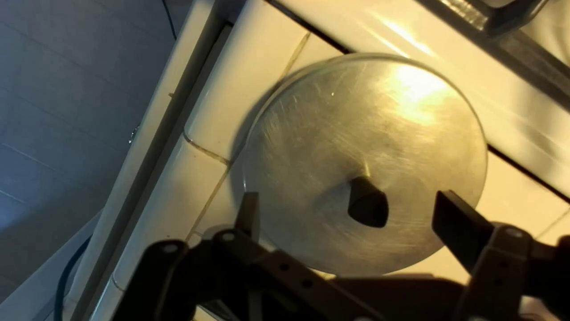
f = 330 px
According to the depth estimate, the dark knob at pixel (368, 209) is seventeen centimetres from the camera.
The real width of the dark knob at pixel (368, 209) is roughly two centimetres.
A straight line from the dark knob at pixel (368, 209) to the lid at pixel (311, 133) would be six centimetres long.
